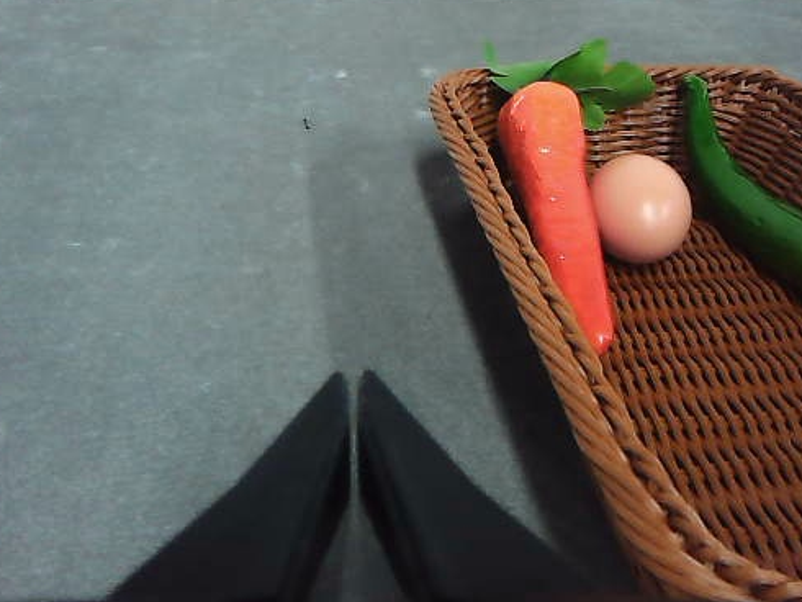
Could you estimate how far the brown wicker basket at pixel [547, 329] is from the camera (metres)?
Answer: 0.222 metres.
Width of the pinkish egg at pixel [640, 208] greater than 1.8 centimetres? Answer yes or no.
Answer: Yes.
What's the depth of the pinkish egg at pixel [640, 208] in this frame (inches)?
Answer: 12.4 inches.
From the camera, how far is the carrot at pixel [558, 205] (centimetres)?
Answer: 31.1 centimetres.
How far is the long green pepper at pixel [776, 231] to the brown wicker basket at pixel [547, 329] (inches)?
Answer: 6.4 inches.
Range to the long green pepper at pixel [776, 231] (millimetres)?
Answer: 322 millimetres.
